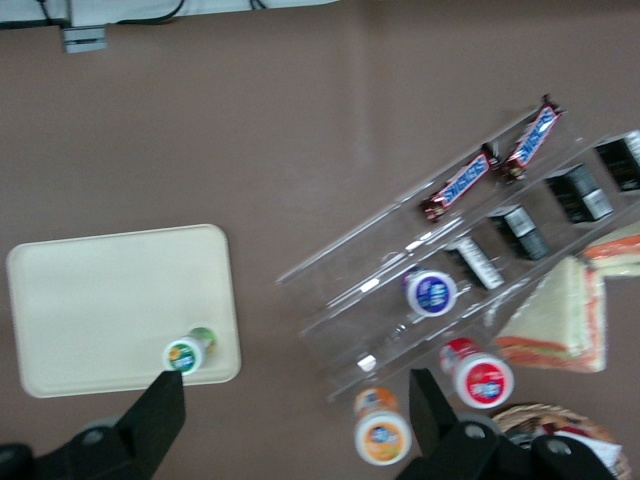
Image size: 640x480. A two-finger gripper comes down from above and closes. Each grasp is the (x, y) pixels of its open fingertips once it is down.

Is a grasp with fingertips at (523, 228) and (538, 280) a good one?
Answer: No

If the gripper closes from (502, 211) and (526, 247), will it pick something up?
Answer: No

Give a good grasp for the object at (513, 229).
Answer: [[492, 243], [541, 223]]

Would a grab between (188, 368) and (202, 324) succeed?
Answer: Yes

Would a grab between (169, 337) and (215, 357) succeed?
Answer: Yes

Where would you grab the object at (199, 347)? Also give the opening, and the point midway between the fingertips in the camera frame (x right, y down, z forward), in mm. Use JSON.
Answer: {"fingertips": [[183, 366], [195, 324]], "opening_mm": 68, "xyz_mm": [-208, 162, 593]}

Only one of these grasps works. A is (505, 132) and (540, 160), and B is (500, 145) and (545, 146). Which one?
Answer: B

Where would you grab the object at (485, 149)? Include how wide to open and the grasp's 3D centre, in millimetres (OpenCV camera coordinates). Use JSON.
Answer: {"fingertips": [[463, 156], [485, 180]], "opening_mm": 52, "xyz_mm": [236, -114, 605]}

